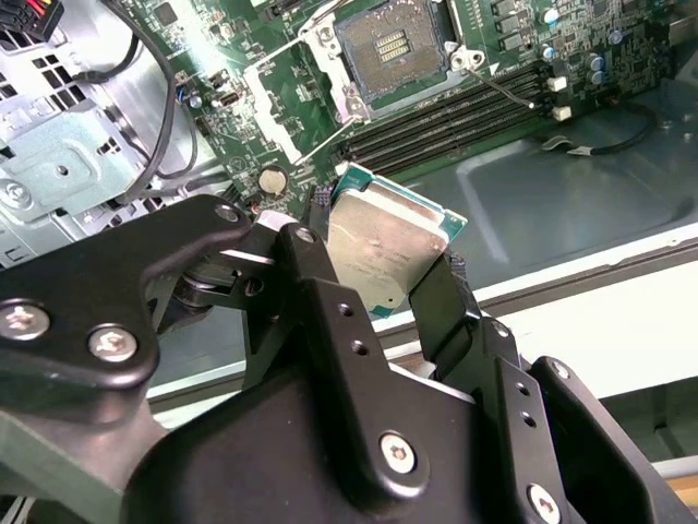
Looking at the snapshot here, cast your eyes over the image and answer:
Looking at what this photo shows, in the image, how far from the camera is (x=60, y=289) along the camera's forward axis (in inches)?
2.64

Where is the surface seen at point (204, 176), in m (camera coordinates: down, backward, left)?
(-0.065, -0.343, 0.114)

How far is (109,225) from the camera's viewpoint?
28.1cm

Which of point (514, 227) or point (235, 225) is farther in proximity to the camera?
point (514, 227)

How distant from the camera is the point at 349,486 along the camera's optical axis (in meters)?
0.061

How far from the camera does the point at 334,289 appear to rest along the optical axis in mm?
95

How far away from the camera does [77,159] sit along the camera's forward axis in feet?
0.760

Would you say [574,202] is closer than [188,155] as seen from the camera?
Yes

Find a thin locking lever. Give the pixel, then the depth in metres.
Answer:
[508, 92], 0.284 metres

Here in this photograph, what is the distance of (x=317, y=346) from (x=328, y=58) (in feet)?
0.773

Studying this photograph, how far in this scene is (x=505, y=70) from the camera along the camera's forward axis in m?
0.277

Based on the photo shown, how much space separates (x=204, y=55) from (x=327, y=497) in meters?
0.286

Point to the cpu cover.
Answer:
[267,108]

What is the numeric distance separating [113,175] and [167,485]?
0.225 m

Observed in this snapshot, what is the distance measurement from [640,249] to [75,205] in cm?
29.0

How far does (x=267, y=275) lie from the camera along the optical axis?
11.4cm

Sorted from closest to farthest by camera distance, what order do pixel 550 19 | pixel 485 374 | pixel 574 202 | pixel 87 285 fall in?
pixel 87 285
pixel 485 374
pixel 574 202
pixel 550 19

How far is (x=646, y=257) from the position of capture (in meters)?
0.180

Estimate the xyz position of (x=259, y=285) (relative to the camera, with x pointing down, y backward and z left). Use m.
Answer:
(0.007, -0.116, 0.024)
